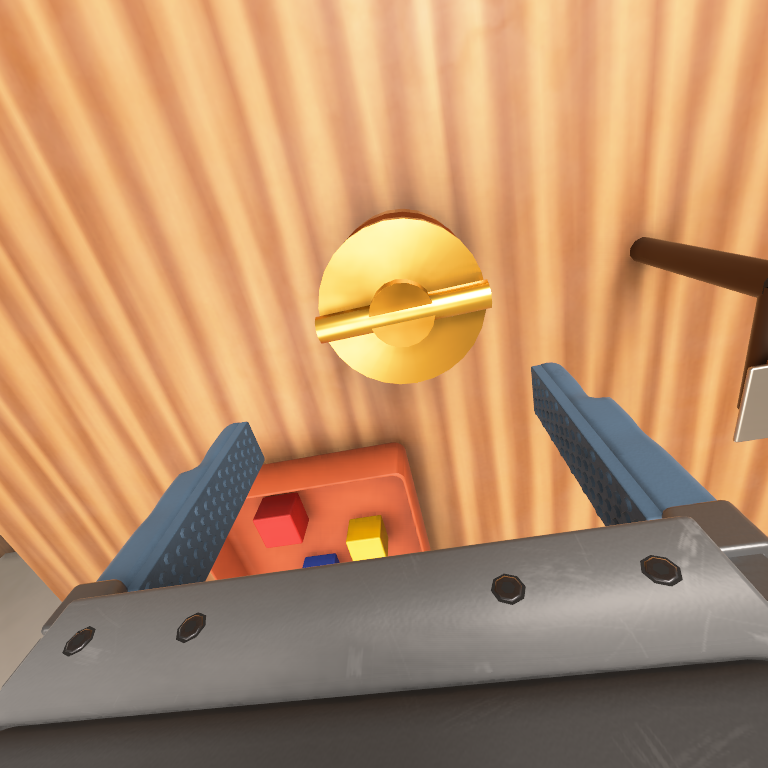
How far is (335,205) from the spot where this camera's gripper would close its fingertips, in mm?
199

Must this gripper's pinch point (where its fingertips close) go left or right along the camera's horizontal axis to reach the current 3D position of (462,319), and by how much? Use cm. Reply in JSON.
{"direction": "right", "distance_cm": 4.3}

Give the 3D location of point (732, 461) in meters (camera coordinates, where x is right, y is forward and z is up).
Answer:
(0.334, 0.373, -0.074)

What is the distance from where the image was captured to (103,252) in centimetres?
30.7

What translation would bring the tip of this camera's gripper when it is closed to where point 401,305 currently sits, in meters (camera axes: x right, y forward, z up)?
(0.008, 0.054, 0.055)

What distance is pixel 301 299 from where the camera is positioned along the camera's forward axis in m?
0.318

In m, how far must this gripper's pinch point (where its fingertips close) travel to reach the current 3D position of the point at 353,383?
0.199

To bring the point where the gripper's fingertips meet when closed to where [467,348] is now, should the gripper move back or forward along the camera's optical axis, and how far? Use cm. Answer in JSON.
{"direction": "forward", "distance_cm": 7.8}

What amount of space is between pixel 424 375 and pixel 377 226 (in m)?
0.090

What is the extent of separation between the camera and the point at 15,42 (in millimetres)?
250

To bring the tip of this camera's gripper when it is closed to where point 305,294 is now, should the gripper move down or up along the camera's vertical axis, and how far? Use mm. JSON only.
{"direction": "up", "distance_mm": 85}

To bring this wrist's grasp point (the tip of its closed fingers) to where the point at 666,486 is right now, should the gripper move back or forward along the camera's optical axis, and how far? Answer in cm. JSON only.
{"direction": "back", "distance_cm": 7.3}

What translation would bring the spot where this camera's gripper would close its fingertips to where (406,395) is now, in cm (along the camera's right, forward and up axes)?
(1.9, 20.0, 0.2)

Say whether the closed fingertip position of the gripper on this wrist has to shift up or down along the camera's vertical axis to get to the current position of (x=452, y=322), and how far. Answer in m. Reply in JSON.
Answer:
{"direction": "up", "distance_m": 0.048}

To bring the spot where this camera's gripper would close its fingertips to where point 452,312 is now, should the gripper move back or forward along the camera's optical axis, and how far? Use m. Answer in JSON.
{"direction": "forward", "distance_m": 0.055}

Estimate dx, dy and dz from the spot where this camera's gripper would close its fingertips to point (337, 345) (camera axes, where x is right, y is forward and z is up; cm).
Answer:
(-3.0, 8.0, 3.6)

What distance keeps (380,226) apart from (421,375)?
0.089m

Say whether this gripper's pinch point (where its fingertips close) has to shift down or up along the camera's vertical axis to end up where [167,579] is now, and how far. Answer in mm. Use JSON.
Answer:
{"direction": "down", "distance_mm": 37}

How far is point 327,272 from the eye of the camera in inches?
8.47

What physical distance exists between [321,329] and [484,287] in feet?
0.296
